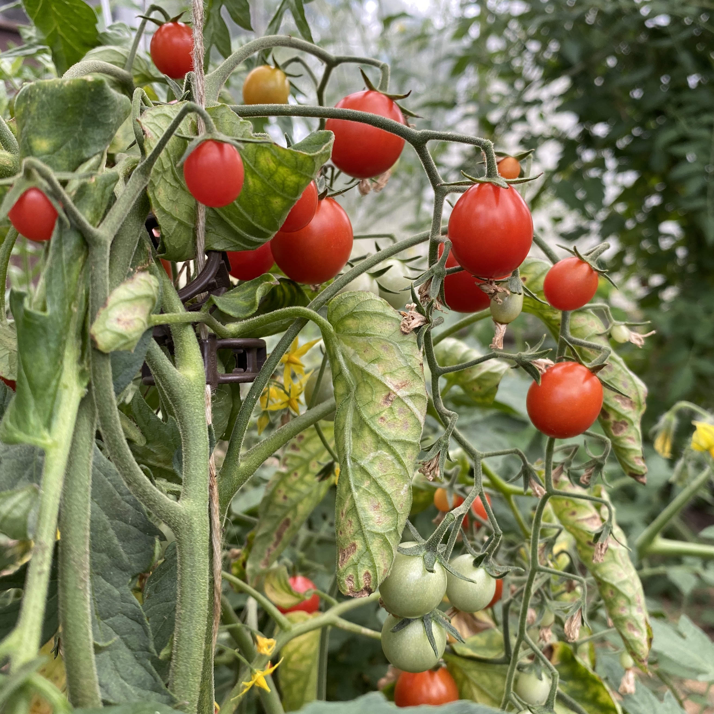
**the green unripe tomato at column 412, row 586 how wide
Measure in centimetres.**
2.1 centimeters

**how wide the diseased leaf at column 373, row 435 is (centimetres)?**
2.6 centimeters

**Does a 1 centimeter opening suffice to grasp the red cherry tomato at column 490, row 230 across its width? Yes or no?**
No

